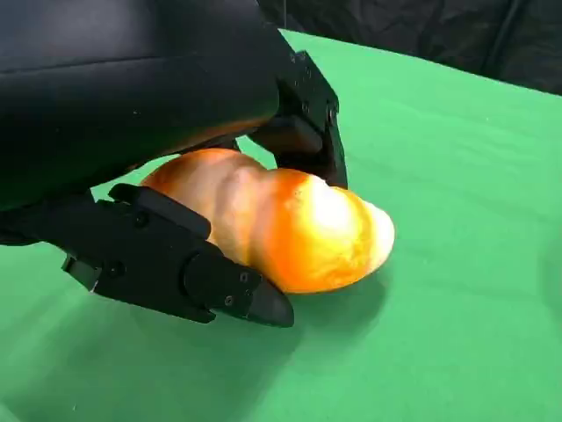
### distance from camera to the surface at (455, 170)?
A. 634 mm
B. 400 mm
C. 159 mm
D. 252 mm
D

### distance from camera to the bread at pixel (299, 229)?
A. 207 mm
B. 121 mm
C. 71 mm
B

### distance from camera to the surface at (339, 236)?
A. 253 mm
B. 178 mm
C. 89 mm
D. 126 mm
D

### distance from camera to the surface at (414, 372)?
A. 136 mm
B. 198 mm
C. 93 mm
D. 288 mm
A

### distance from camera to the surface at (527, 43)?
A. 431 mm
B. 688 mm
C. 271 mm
B

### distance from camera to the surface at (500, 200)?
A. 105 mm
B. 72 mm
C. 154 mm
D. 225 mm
D

